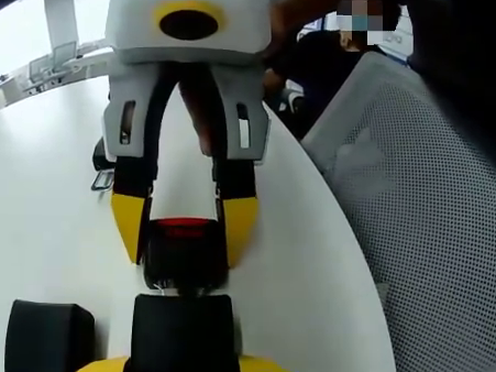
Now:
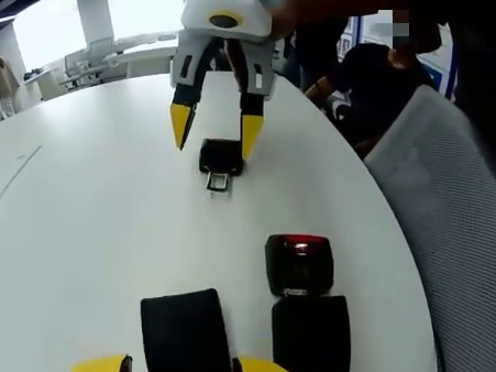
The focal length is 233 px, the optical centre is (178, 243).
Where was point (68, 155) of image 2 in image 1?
out of view
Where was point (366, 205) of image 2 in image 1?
[297, 187]
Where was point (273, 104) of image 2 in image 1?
hidden
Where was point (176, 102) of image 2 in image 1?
moved
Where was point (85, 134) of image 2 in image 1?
[14, 142]
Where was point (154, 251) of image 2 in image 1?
[36, 254]
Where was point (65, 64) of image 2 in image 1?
[29, 70]
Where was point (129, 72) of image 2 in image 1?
[87, 75]
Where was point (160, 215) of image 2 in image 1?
[49, 217]
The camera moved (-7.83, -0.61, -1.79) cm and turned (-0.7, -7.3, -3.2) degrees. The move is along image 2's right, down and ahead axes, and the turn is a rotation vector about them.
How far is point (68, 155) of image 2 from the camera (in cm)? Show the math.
Match in image 1: out of view, so can't triangulate
Depth by eye ≈ 33.4 cm
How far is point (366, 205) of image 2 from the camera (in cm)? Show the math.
Match in image 1: (297, 187)
Lens distortion: too large to triangulate
Depth by eye ≈ 21.5 cm
